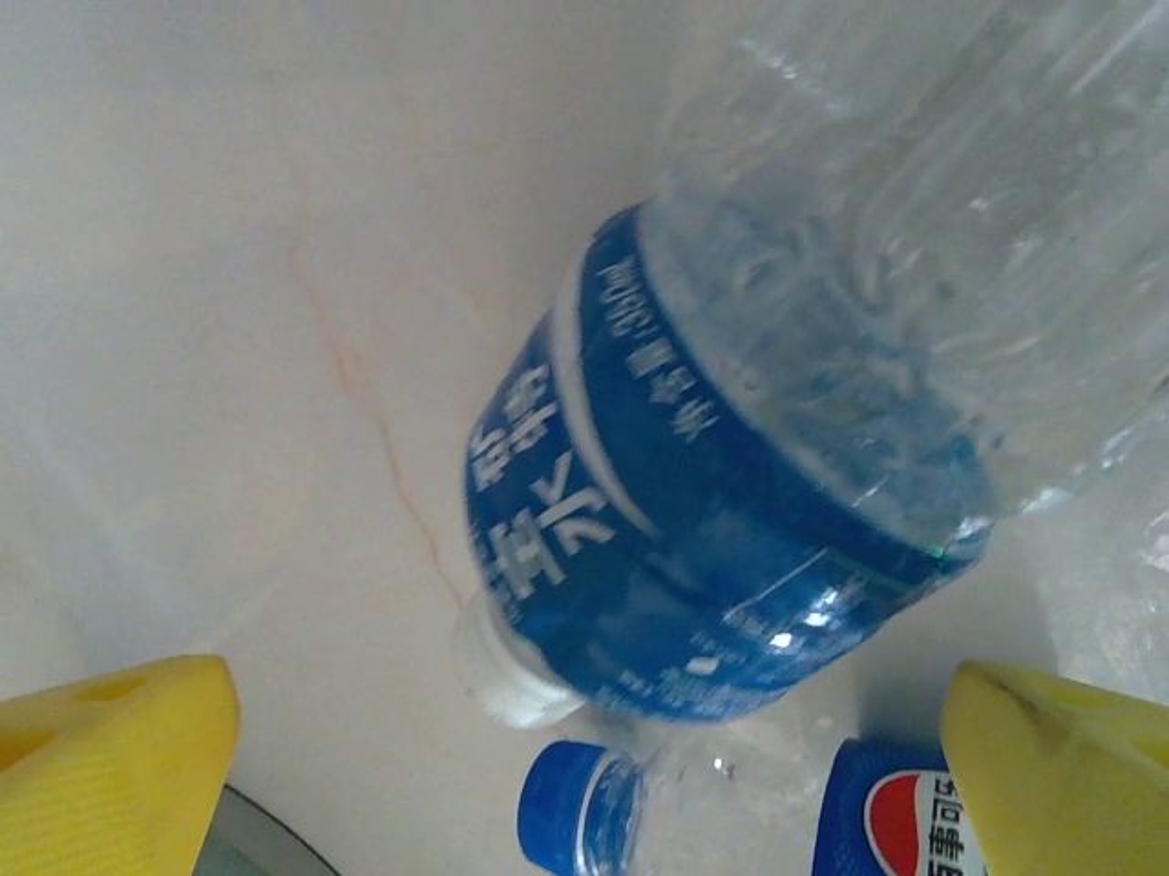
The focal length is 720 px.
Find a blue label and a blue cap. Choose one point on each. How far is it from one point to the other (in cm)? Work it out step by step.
Blue label: at (680, 573), depth ≈ 7.7 cm
Blue cap: at (554, 794), depth ≈ 16.6 cm
Difference across the image ≈ 7.1 cm
Depth difference = 16.6 - 7.7 = 8.9 cm
Total distance = √(difference across the image² + depth difference²) = √(7.1² + 8.9²) = 11.4 cm
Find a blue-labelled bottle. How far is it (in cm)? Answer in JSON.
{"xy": [959, 305], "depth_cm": 10.8}
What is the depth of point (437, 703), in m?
0.218
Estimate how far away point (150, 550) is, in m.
0.247
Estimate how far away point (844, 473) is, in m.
0.071
